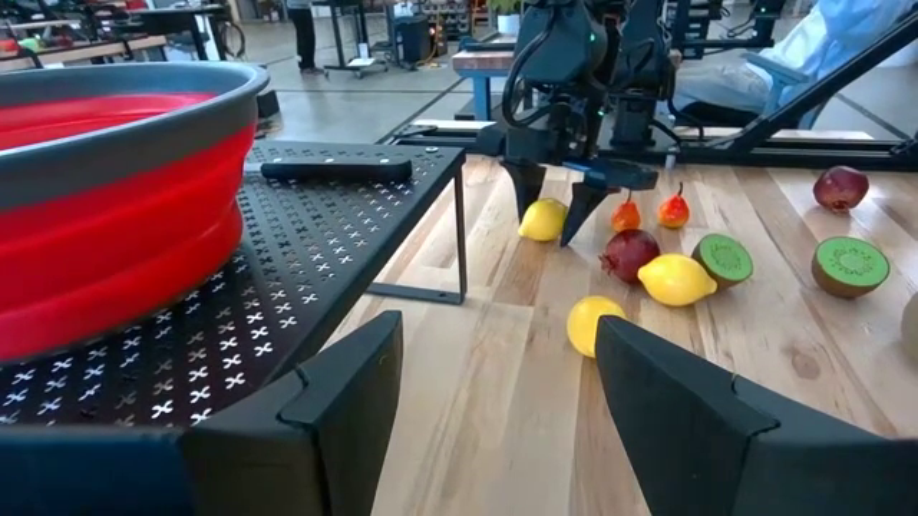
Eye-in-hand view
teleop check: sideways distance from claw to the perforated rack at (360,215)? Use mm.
Left 68 millimeters.

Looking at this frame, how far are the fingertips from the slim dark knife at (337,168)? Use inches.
9.1 inches.

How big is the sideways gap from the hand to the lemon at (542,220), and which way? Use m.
Right 0.073 meters.

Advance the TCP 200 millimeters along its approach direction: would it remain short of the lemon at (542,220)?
Yes.

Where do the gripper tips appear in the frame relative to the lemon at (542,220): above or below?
Below.

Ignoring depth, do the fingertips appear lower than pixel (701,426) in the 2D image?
No.

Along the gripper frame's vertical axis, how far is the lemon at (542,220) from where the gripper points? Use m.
Down 0.069 meters.

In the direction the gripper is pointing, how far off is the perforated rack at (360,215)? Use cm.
16.0 centimeters.

